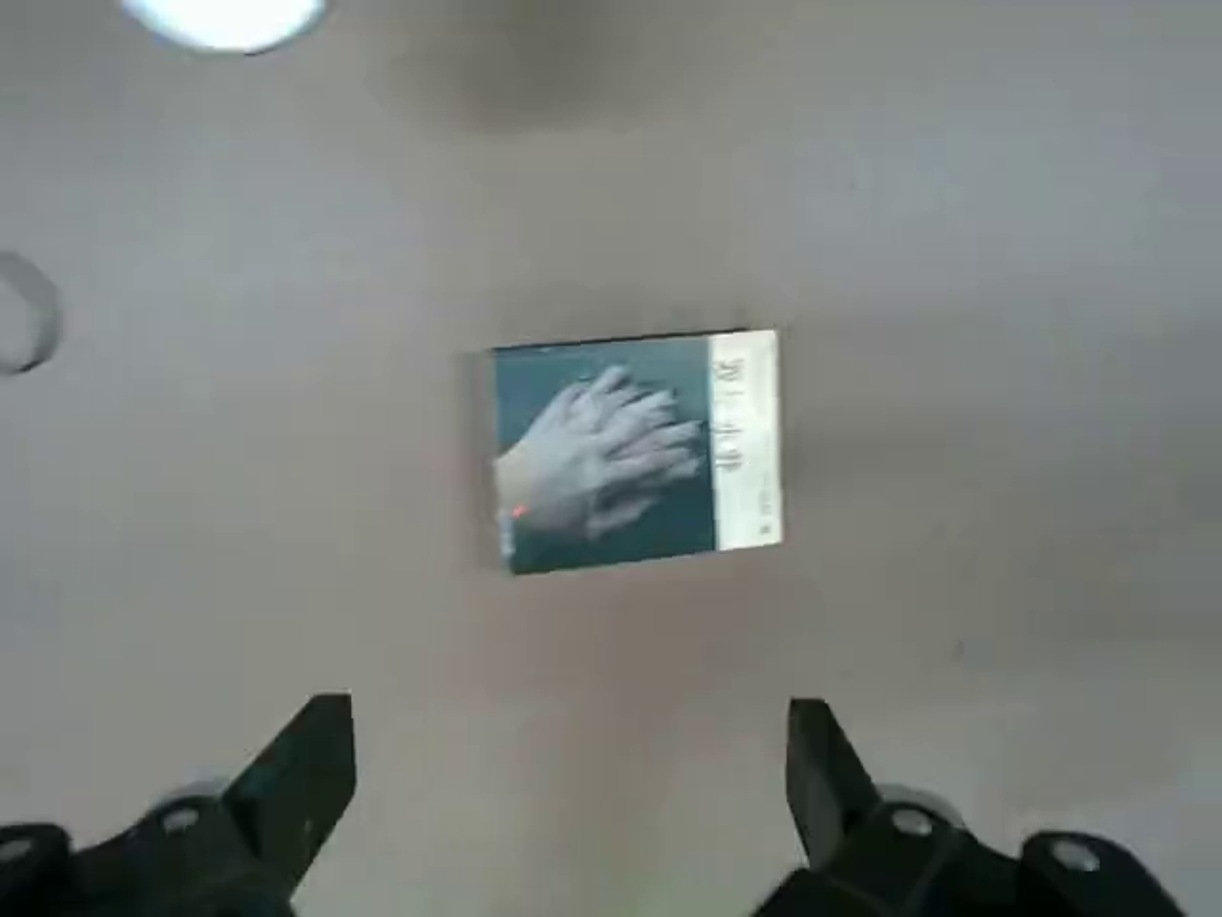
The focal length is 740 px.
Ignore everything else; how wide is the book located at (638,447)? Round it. ~21 centimeters.
